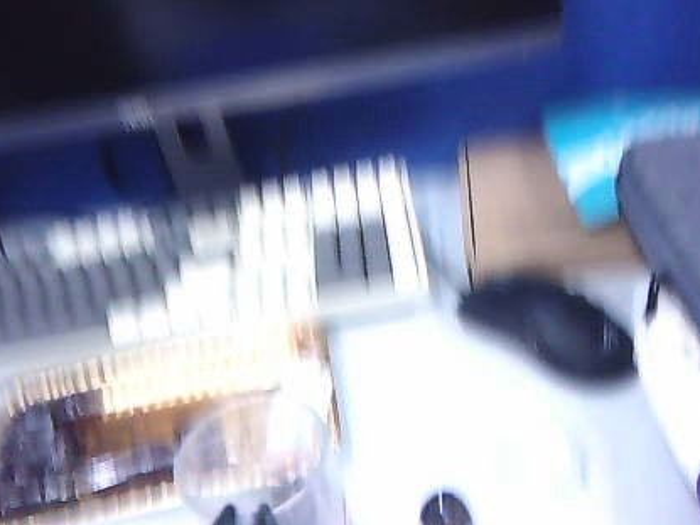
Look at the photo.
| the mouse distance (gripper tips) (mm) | 429 |
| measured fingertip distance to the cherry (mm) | 366 |
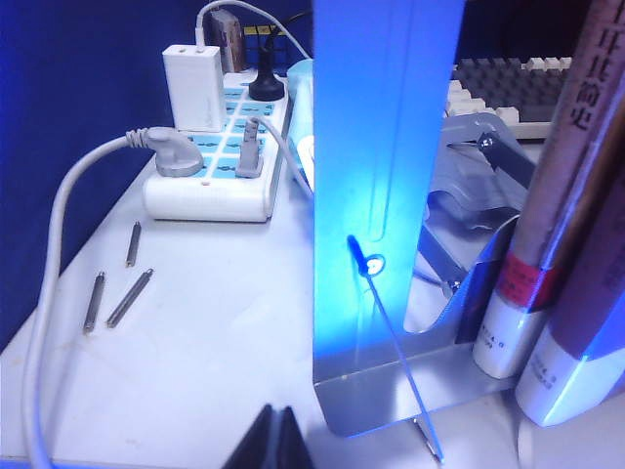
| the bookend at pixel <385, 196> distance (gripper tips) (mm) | 87 |
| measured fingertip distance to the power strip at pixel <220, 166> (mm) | 282 |
